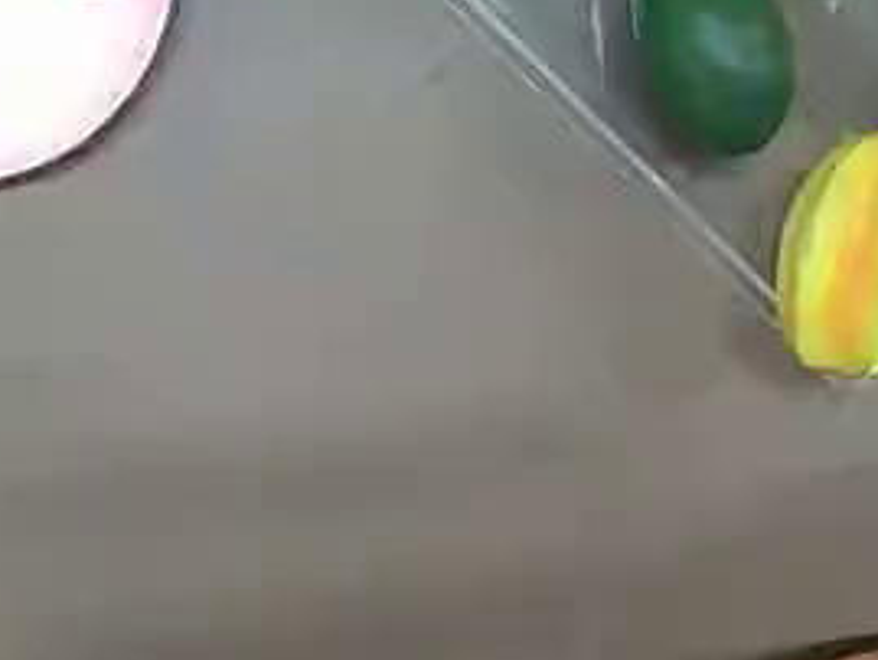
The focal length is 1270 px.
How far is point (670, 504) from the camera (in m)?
0.63
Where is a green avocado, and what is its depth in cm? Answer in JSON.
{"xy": [709, 27], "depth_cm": 50.5}
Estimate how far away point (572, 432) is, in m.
0.62
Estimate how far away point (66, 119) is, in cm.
55.7
